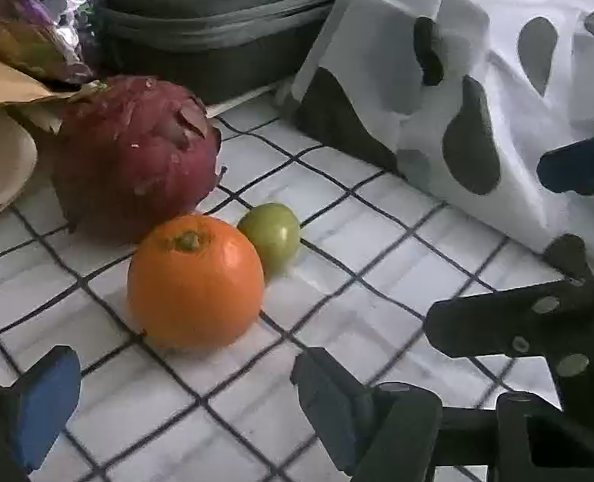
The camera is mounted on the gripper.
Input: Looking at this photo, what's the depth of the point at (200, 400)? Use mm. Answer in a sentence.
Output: Relative to the camera, the point at (200, 400) sits at a depth of 202 millimetres.
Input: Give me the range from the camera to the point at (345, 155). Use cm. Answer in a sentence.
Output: The distance from the camera to the point at (345, 155) is 32.8 centimetres.
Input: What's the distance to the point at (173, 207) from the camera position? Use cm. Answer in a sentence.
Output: The camera is separated from the point at (173, 207) by 23.6 centimetres.
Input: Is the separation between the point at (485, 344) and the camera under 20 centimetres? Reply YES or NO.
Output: YES
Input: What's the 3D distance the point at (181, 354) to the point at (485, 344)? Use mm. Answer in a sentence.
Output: The point at (181, 354) and the point at (485, 344) sit about 119 millimetres from each other.
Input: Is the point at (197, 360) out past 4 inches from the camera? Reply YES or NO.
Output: YES
